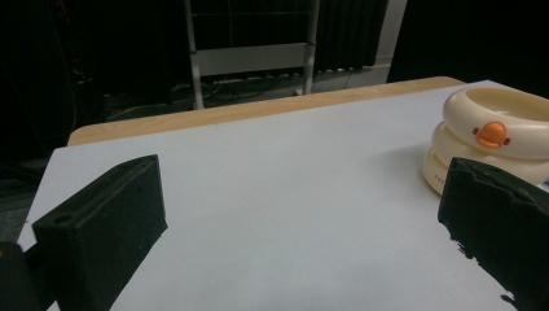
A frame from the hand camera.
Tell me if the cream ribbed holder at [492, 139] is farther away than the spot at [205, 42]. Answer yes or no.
No.

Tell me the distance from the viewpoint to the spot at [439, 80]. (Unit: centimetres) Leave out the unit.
64.8

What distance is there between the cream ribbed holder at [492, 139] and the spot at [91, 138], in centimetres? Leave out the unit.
47.5

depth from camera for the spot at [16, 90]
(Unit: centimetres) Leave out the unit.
109.4

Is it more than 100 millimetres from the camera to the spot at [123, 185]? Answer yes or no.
No.

